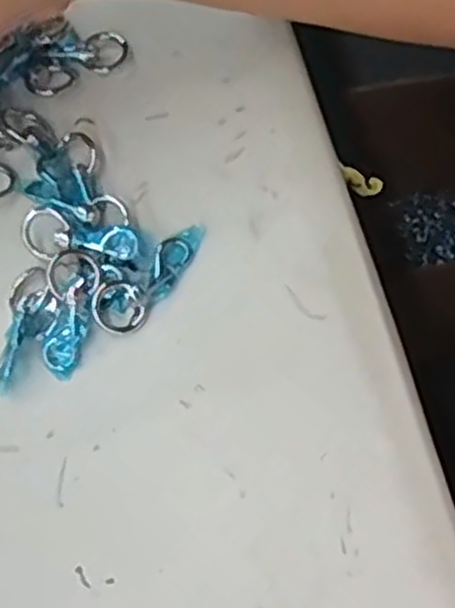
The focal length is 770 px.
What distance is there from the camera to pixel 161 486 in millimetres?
318

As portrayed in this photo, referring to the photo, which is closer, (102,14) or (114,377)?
(114,377)

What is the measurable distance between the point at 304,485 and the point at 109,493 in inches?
3.17

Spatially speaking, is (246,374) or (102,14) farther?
(102,14)

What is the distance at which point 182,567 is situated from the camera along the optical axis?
1.007 ft

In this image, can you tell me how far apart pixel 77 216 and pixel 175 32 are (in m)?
0.106

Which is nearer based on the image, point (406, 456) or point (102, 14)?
point (406, 456)

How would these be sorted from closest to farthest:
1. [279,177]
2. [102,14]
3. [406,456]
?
[406,456] → [279,177] → [102,14]

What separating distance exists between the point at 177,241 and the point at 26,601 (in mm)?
162

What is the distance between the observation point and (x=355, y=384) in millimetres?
317

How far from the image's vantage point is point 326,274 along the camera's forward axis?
1.099 feet

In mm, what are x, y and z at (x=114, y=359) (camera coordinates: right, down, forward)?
(-48, 24, 336)

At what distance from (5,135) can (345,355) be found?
0.602ft

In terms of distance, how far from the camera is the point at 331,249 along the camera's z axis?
33.8cm

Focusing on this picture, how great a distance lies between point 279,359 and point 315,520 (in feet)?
0.224

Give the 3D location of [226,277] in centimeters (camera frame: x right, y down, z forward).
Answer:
(0.0, -1.1, 34.0)

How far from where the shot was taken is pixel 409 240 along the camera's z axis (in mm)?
1110

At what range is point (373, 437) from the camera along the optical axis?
1.018 feet

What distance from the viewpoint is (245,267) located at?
1.118 ft

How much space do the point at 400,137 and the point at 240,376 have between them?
0.886m

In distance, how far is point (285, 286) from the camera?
1.103 ft

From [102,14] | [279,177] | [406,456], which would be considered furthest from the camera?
[102,14]

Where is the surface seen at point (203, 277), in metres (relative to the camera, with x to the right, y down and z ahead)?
(-0.010, -0.011, 0.342)
